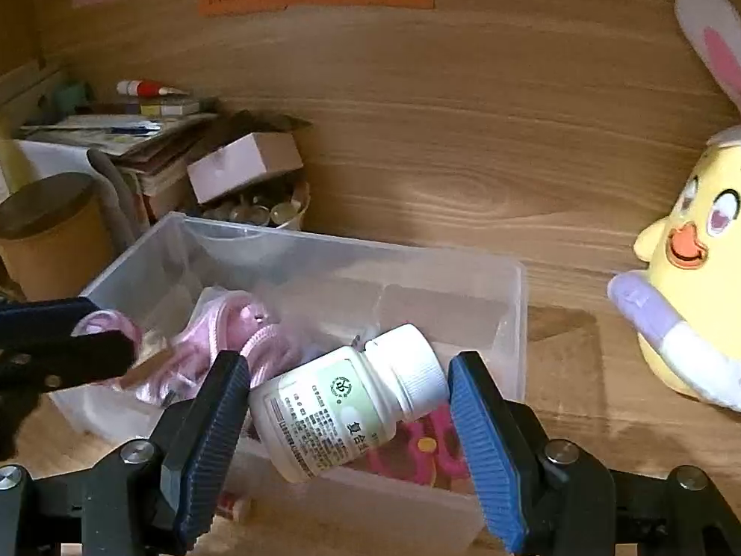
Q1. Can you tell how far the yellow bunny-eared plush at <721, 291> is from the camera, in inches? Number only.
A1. 7.5

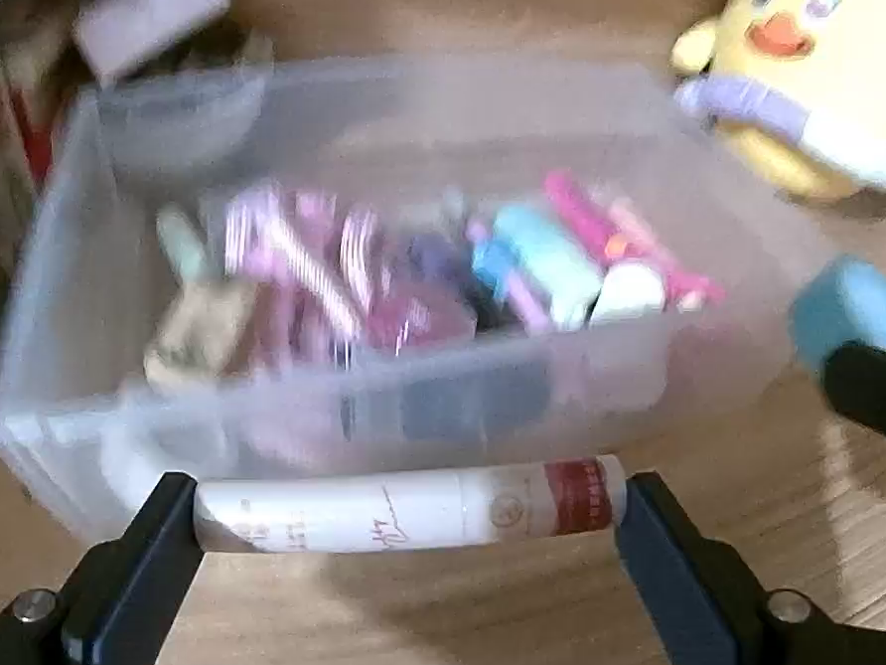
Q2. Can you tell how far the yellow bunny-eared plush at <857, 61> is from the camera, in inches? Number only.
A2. 9.7

